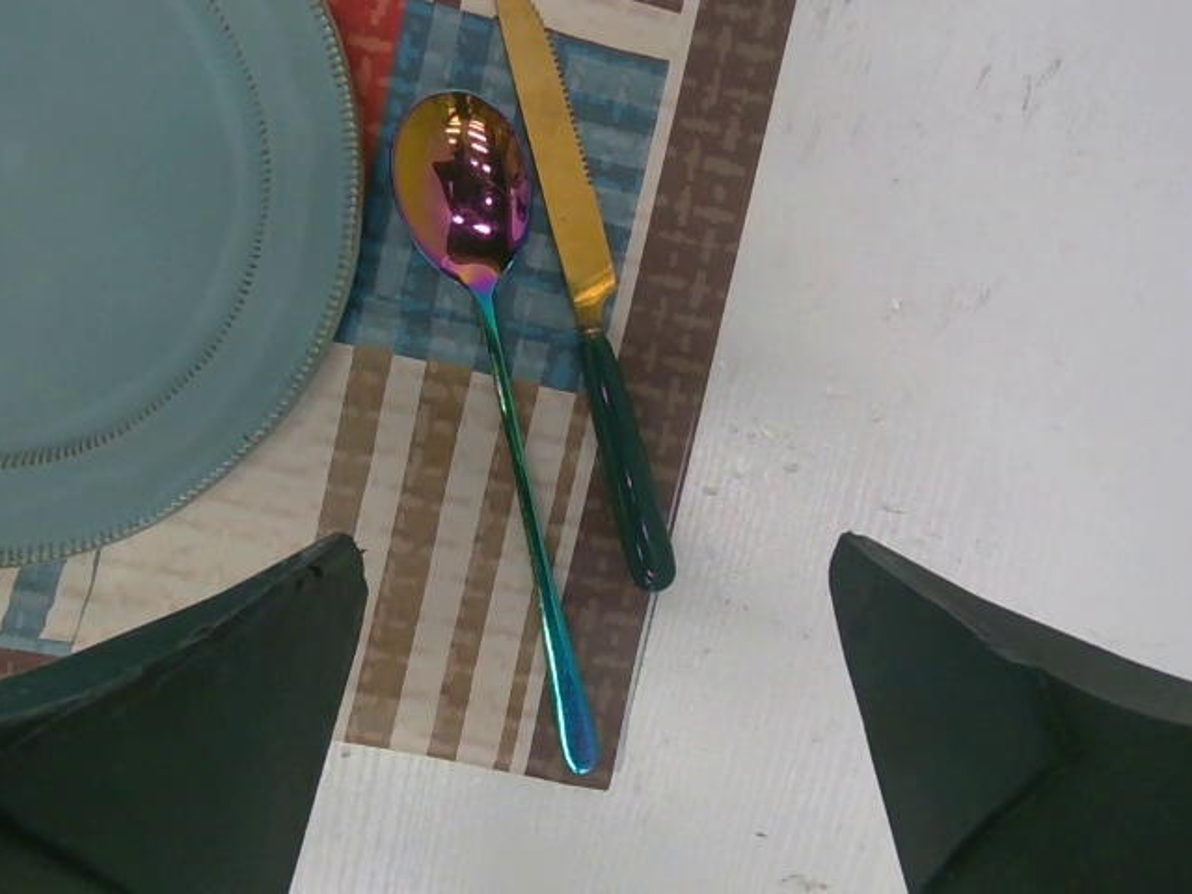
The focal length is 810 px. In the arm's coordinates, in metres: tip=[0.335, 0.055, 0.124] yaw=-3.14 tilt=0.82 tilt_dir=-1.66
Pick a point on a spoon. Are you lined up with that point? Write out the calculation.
Spoon: pixel (462, 185)
Where the gripper would land if lowered vertically: (567, 485)
Gap right in the picture ≈ -0.030 m
Gap up in the picture ≈ 0.089 m
Picture right, in the arm's axes = (cos(yaw), sin(yaw)) = (cos(-3.14), sin(-3.14)) = (-1.000, -0.002)
Picture up, in the arm's axes = (-sin(yaw), cos(yaw)) = (0.002, -1.000)
Move = gap right · picture right + gap up · picture up = -0.030 · (-1.000, -0.002) + 0.089 · (0.002, -1.000) = (0.030, -0.089) m
Target = tip + move = (0.335, 0.055) + (0.030, -0.089) = (0.365, -0.034) m
Length of the move = √(0.030² + (-0.089)²) = 0.094 m
Lined up (within 0.02 m)? 0.094 ≥ 0.02, so no
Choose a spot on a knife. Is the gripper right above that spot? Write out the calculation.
Knife: pixel (535, 64)
Where the gripper would land if lowered vertically: (567, 485)
Gap right in the picture ≈ -0.009 m
Gap up in the picture ≈ 0.131 m
Picture right, in the arm's axes = (cos(yaw), sin(yaw)) = (cos(-3.14), sin(-3.14)) = (-1.000, -0.002)
Picture up, in the arm's axes = (-sin(yaw), cos(yaw)) = (0.002, -1.000)
Move = gap right · picture right + gap up · picture up = -0.009 · (-1.000, -0.002) + 0.131 · (0.002, -1.000) = (0.009, -0.131) m
Target = tip + move = (0.335, 0.055) + (0.009, -0.131) = (0.344, -0.076) m
Length of the move = √(0.009² + (-0.131)²) = 0.131 m
Lined up (within 0.02 m)? 0.131 ≥ 0.02, so no
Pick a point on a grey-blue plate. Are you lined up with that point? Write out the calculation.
Grey-blue plate: pixel (90, 157)
Where the gripper would land if lowered vertically: (567, 485)
Gap right in the picture ≈ -0.140 m
Gap up in the picture ≈ 0.099 m
Picture right, in the arm's axes = (cos(yaw), sin(yaw)) = (cos(-3.14), sin(-3.14)) = (-1.000, -0.002)
Picture up, in the arm's axes = (-sin(yaw), cos(yaw)) = (0.002, -1.000)
Move = gap right · picture right + gap up · picture up = -0.140 · (-1.000, -0.002) + 0.099 · (0.002, -1.000) = (0.140, -0.099) m
Target = tip + move = (0.335, 0.055) + (0.140, -0.099) = (0.475, -0.044) m
Length of the move = √(0.140² + (-0.099)²) = 0.171 m
Lined up (within 0.02 m)? 0.171 ≥ 0.02, so no
